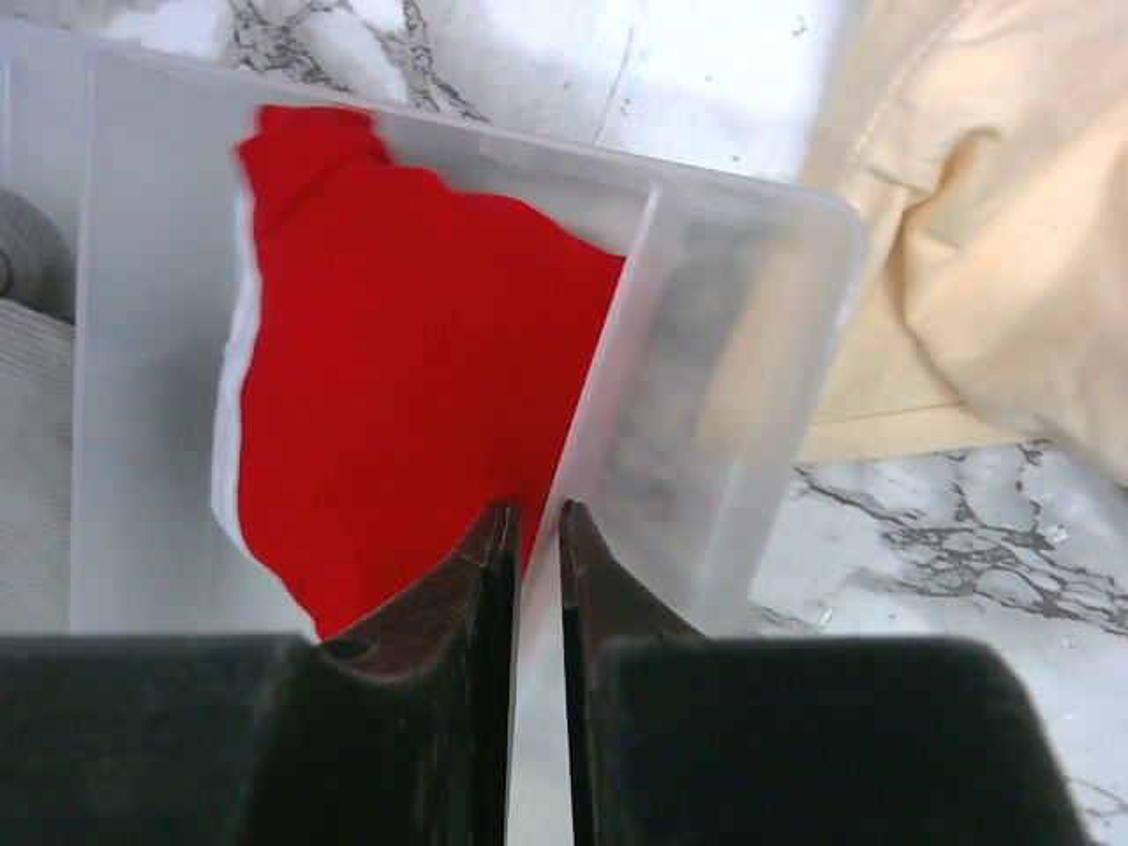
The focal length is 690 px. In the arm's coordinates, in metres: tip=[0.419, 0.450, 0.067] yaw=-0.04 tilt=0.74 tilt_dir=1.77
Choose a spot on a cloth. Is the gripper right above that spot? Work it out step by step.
Cloth: at (416, 326)
Going straight down, the gripper lands at: (548, 512)
Gap right in the image: about -0.026 m
Gap up in the image: about 0.042 m
Image right, in the arm's axes = (cos(yaw), sin(yaw)) = (cos(-0.04), sin(-0.04)) = (0.999, -0.040)
Image up, in the arm's axes = (-sin(yaw), cos(yaw)) = (0.040, 0.999)
Move = gap right * image right + gap up * image up = -0.026 * (0.999, -0.040) + 0.042 * (0.040, 0.999) = (-0.024, 0.043) m
Target = tip + move = (0.419, 0.450) + (-0.024, 0.043) = (0.395, 0.493) m
Distance to move = sqrt((-0.024)^2 + 0.043^2) = 0.049 m
Lined up (within 0.02 m)? 0.049 >= 0.02, so no
